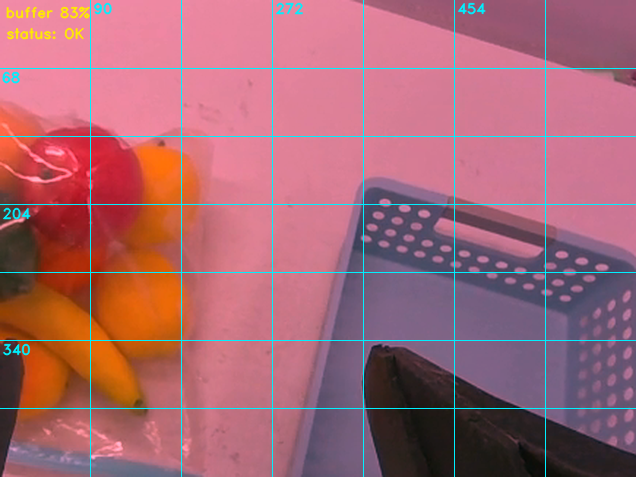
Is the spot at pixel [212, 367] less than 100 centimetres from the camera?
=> yes
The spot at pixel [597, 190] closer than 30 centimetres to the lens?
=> no
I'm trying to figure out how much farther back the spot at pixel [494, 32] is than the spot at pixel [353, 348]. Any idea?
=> 24.3 centimetres
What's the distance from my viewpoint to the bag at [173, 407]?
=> 44.0 centimetres
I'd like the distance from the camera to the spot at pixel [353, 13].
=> 69.3 centimetres
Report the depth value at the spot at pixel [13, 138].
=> 37.0 centimetres
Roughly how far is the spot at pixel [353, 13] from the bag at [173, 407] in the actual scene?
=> 45.7 centimetres
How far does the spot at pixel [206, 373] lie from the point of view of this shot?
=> 45.9 centimetres
